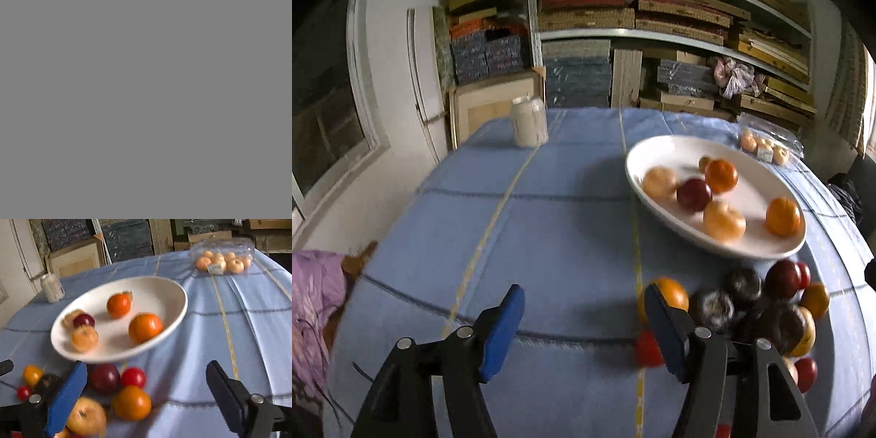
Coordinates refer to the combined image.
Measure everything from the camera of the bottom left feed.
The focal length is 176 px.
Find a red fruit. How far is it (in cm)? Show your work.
Position in the image: (133, 377)
Endpoints: (121, 376), (146, 378)
Apparent size = √((146 - 121)² + (378 - 376)²) = 25 px
Actual size ≈ 3.0 cm
Depth = focal length · actual size / apparent size = 176 · 3.0 / 25 = 21.1 cm
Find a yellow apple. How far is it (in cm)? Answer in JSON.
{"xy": [88, 416], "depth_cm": 15.4}
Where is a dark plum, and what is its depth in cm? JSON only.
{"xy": [104, 378], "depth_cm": 19.4}
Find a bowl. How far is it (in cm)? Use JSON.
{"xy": [166, 289], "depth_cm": 35.9}
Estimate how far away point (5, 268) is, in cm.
111.9
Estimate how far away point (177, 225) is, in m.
1.302
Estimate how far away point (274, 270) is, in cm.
36.5
